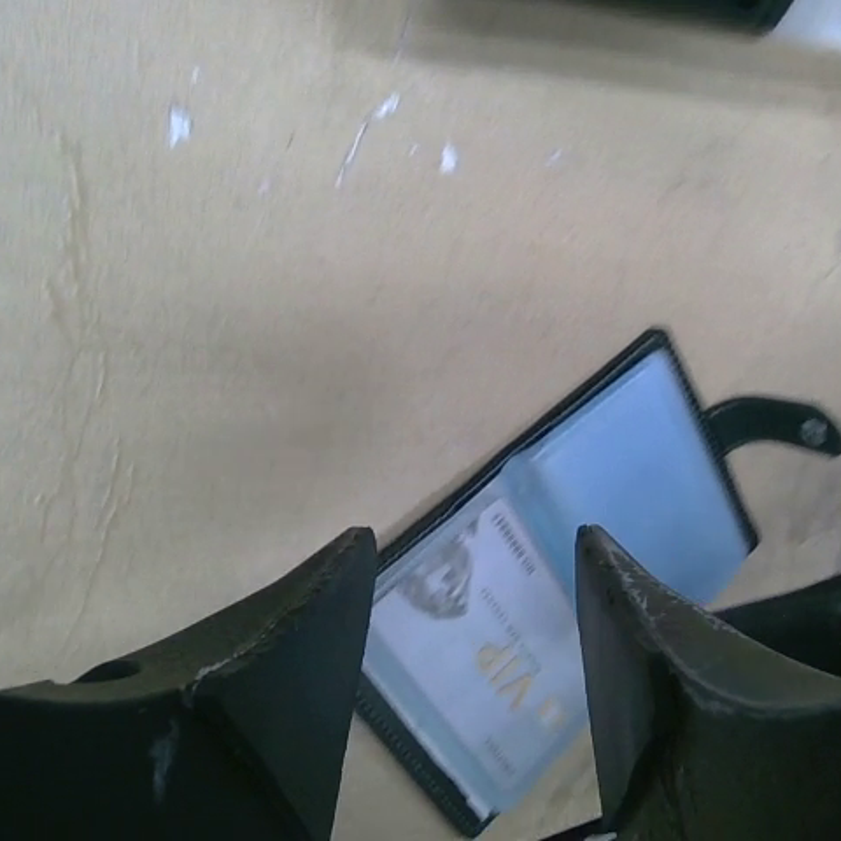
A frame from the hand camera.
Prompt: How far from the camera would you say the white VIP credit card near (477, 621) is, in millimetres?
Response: 210 mm

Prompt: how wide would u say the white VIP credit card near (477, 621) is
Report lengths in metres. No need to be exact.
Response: 0.05 m

